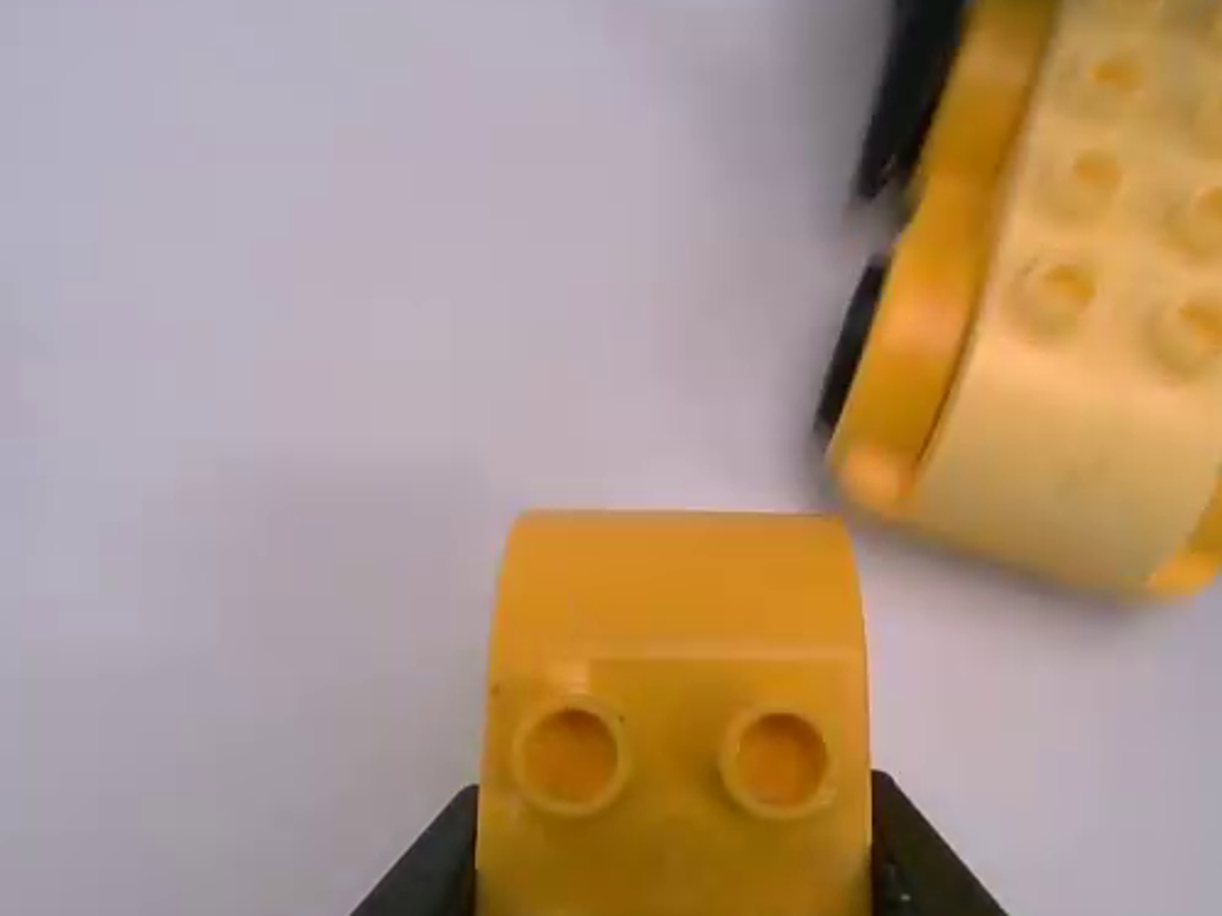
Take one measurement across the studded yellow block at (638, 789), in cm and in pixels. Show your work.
Actual size ≈ 3.1 cm
Endpoints: (481, 789), (868, 789)
Size in pixels = 868 - 481 = 387 px
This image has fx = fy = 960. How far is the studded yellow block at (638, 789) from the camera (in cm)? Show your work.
Depth = focal length * actual size / size in pixels = 960 * 3.1 / 387 = 7.7 cm
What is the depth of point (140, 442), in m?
0.15
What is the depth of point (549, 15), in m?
0.18
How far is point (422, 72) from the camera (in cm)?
17.5
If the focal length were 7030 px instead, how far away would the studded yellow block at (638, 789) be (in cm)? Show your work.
Depth = focal length * actual size / size in pixels = 7030 * 3.1 / 387 = 56.3 cm
